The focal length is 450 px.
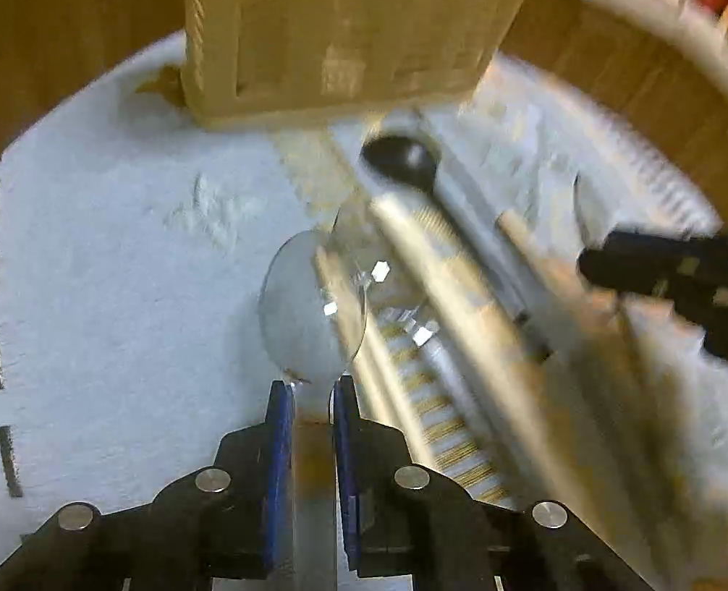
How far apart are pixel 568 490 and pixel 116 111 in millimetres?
279

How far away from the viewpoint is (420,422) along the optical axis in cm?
15.7

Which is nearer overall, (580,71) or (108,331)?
(108,331)

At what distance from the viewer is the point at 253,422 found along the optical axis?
14.2 cm

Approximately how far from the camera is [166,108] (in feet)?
0.66

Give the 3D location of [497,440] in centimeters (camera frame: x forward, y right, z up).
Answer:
(16.1, 5.3, -5.6)

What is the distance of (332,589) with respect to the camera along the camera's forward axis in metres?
0.12

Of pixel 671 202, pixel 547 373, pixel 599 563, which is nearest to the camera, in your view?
pixel 599 563

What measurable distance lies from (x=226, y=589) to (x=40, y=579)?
8.3 cm

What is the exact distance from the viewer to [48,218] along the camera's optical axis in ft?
0.51

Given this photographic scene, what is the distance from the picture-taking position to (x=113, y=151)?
18.0 cm

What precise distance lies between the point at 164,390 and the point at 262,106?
0.465 ft

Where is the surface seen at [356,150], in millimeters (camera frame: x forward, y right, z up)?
(216, -3, 73)

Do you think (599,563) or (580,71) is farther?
(580,71)

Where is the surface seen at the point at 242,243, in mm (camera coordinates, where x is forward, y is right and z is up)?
(174, -49, 21)

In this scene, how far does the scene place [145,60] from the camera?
21.9 centimetres

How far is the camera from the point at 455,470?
15.1 centimetres

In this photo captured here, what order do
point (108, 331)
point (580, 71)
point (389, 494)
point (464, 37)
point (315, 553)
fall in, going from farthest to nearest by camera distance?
point (580, 71) > point (464, 37) > point (108, 331) > point (315, 553) > point (389, 494)

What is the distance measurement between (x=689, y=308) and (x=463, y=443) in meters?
0.10

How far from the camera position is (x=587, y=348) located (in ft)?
0.64

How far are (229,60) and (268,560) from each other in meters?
0.19

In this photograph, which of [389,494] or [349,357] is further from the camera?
[349,357]

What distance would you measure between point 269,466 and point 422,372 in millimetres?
92
